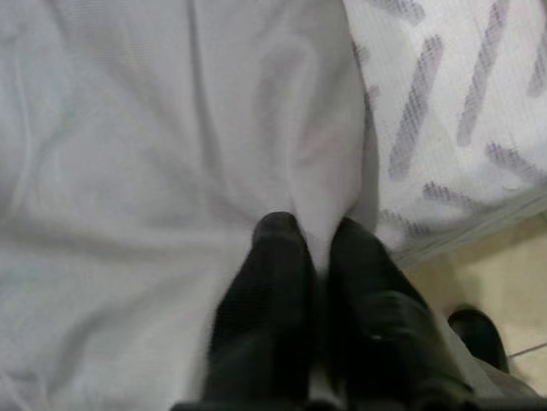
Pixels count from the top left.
For this image, determine the depth of pixel (235, 104). (Unit: centimeters) Digits only.
10.2
What's the camera depth reading for pixel (57, 255)? (Unit: centimeters) Digits only.
12.0
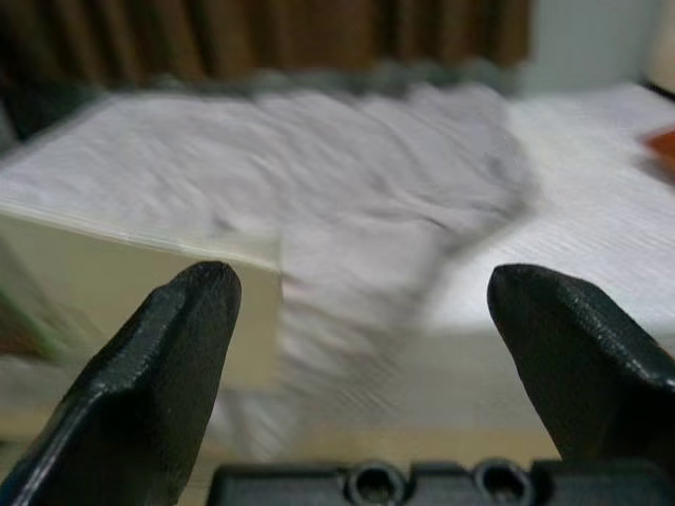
For this image, determine the depth of pixel (420, 111). (Unit: centimeters) Digits only.
109.8
What's the camera depth reading for pixel (416, 278)? (Unit: centimeters) Digits only.
52.1
